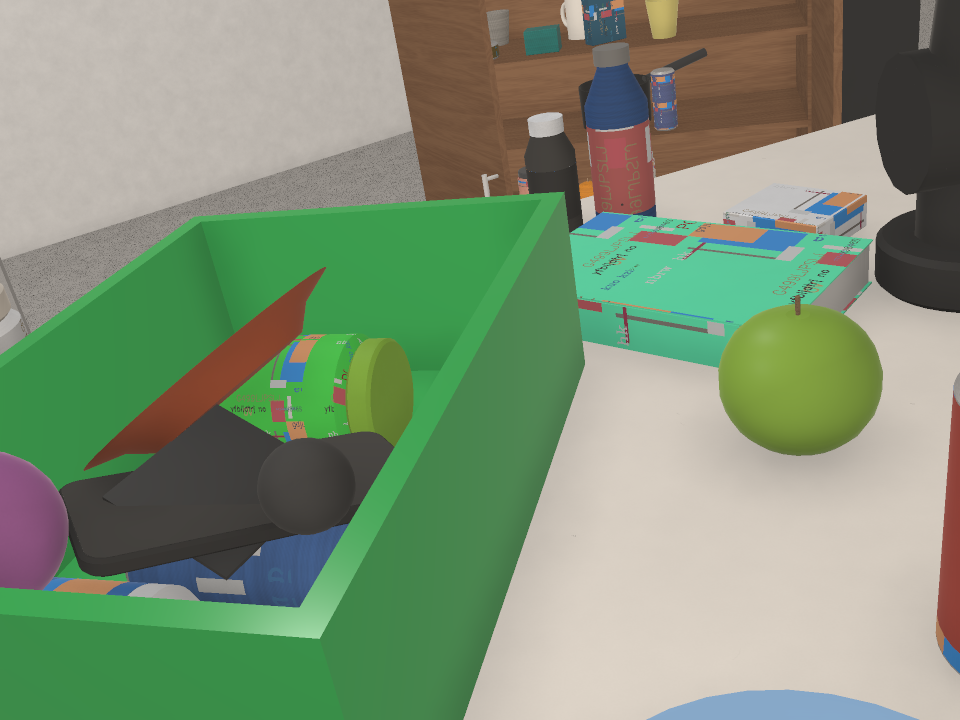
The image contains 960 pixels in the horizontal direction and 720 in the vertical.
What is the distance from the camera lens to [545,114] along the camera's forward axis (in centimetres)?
84.8

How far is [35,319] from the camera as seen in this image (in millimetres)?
3006

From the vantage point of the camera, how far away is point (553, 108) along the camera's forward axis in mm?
2554

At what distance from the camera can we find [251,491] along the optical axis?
0.430 m

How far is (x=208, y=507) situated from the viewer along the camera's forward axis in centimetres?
42.0

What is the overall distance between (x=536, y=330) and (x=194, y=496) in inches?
7.85

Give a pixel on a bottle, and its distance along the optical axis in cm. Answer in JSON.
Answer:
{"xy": [619, 136], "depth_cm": 81.6}

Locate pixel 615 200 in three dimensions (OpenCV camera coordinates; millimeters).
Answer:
(116, -137, 844)

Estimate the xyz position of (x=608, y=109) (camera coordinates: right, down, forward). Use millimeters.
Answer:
(106, -206, 808)

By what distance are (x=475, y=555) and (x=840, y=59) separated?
151.7 cm

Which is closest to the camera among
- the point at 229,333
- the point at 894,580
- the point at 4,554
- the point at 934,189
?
the point at 4,554

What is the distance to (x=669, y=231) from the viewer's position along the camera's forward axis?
750 mm

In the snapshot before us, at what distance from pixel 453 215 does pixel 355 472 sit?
0.701 ft

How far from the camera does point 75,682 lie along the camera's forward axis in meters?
0.320

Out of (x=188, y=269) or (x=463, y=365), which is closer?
(x=463, y=365)

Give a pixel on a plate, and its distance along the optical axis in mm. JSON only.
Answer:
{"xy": [214, 376], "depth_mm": 426}

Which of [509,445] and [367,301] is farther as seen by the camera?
[367,301]

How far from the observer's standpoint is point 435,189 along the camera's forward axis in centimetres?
233.3

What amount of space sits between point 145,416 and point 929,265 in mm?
488
